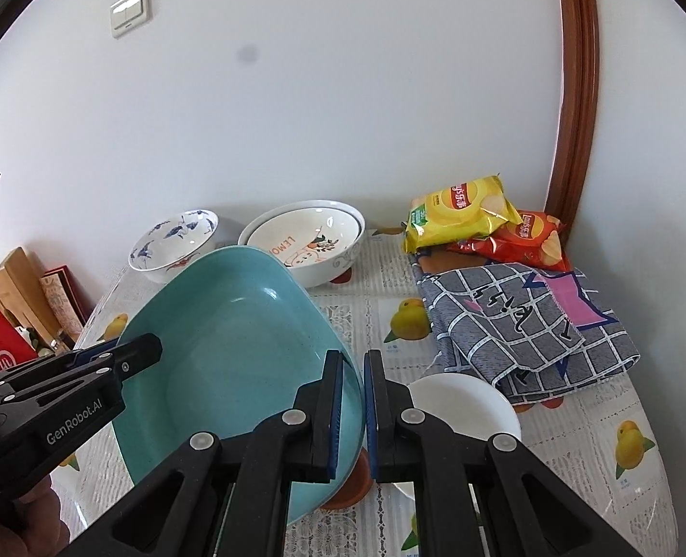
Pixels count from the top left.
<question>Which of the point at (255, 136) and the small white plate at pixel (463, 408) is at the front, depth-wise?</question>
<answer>small white plate at pixel (463, 408)</answer>
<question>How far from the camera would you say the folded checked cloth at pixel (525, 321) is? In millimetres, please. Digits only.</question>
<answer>315</answer>
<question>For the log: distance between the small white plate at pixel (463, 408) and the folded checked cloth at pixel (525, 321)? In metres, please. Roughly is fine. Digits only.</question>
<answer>0.15</answer>
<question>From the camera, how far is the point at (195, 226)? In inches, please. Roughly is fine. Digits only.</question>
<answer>21</answer>
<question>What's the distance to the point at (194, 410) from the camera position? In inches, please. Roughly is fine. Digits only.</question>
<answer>5</answer>
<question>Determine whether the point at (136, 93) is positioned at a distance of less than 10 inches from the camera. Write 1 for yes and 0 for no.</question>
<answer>0</answer>
